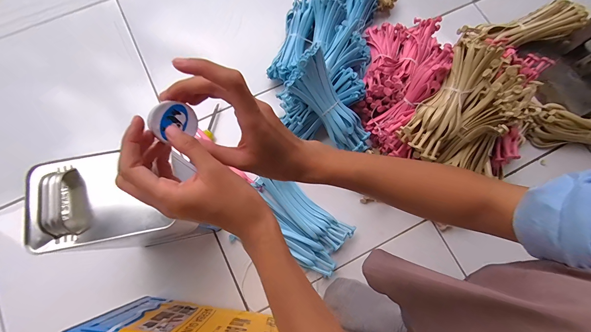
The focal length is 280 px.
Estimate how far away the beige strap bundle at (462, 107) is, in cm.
46.5
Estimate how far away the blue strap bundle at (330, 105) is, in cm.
51.9
